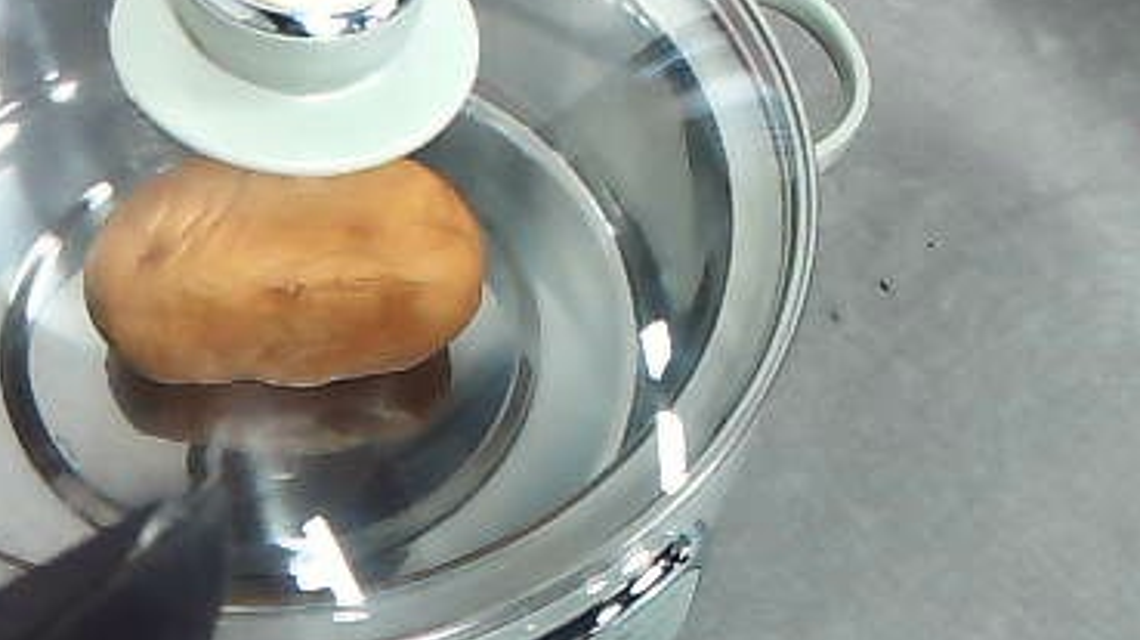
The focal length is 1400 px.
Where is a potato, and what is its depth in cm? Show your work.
Position in the image: (227, 276)
Opposite edges: (88, 269), (483, 275)
Size in pixels = √((483 − 88)² + (275 − 269)²) = 395 px
Real size ≈ 9.3 cm
Depth = focal length × real size ÷ size in pixels = 1400 × 9.3 ÷ 395 = 33.0 cm
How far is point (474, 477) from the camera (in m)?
0.385
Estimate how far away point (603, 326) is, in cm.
41.6
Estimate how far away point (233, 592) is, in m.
0.350
